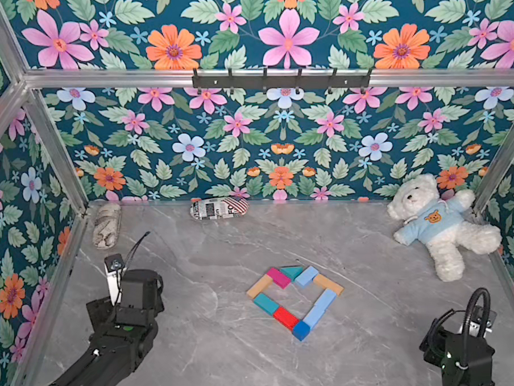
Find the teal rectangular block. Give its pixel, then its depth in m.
(263, 300), 1.017 m
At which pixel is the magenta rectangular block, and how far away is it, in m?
(279, 278), 1.050 m
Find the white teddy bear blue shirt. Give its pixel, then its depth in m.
(432, 218), 1.077 m
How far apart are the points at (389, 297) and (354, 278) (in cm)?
9.7
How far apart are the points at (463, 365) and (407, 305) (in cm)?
37.5
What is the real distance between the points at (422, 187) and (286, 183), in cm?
37.1
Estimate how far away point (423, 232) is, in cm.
108.9
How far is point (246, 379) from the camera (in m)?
0.899
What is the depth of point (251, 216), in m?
1.198
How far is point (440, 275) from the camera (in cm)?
102.4
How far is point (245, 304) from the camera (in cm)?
101.7
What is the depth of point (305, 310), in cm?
100.0
